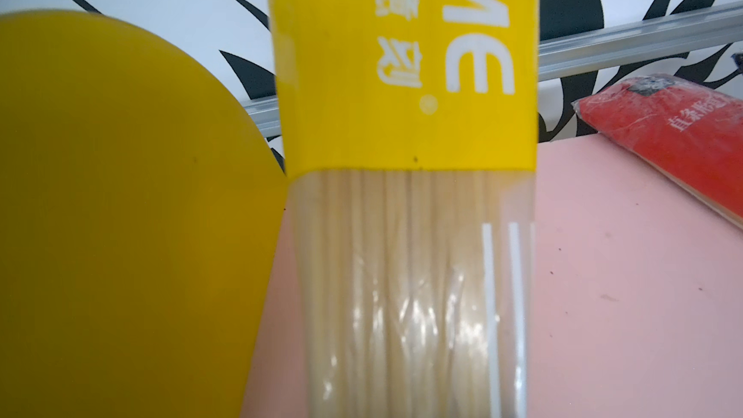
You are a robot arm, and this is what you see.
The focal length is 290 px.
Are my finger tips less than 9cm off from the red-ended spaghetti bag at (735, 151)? No.
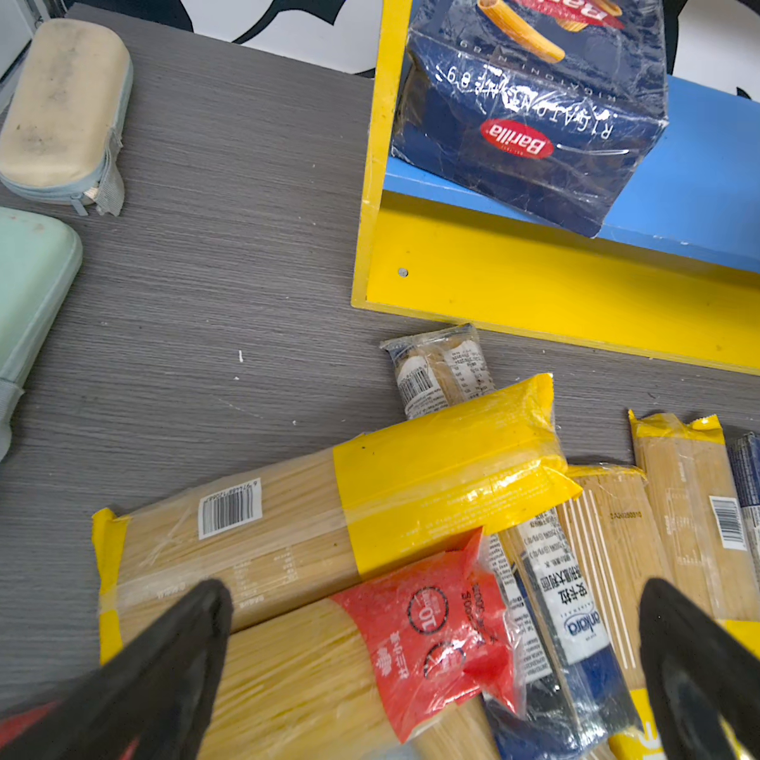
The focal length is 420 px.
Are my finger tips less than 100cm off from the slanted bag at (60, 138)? Yes.
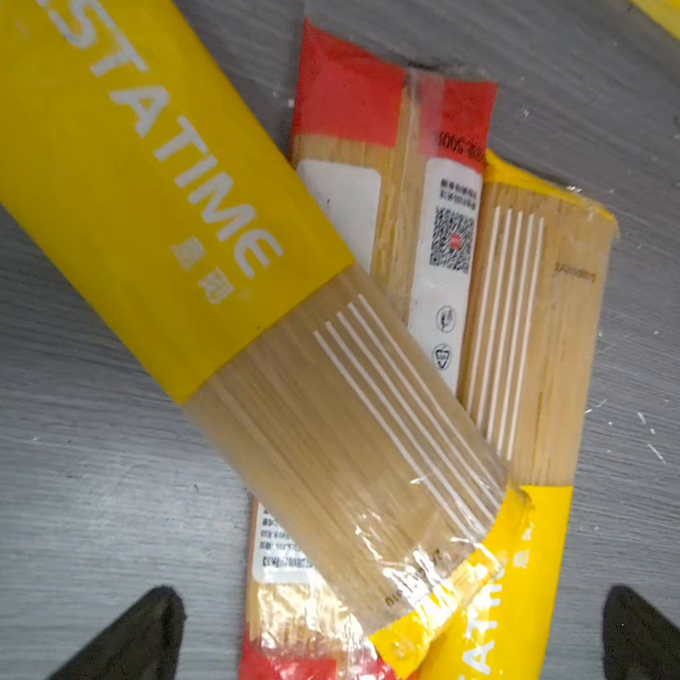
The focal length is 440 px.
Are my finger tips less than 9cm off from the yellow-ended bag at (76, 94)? No.
